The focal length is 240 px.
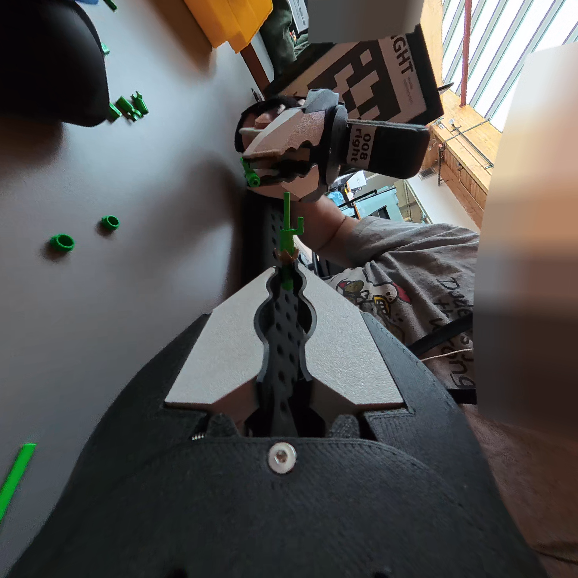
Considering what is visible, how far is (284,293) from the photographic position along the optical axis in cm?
25.7

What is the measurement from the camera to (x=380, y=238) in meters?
0.427

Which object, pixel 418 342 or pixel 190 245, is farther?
pixel 418 342

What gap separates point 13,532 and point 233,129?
0.398m

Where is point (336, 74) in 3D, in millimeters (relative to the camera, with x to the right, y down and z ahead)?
(100, -453, 511)

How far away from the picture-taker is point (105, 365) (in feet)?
0.350

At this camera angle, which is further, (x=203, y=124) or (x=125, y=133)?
(x=203, y=124)

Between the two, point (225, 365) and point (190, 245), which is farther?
point (190, 245)

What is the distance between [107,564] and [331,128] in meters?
0.274

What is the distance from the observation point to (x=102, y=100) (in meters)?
0.114

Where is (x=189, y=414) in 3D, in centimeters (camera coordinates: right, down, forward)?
(-2.6, 3.2, 6.2)

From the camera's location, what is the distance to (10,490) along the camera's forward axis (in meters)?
0.072

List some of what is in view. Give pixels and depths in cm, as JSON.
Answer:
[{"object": "tan collar", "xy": [287, 255], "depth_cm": 13.5}]

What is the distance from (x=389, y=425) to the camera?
0.060 m

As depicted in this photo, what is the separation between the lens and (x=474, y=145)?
499.7cm

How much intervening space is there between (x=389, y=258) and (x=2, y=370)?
0.399 metres

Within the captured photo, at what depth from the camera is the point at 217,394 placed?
0.067m
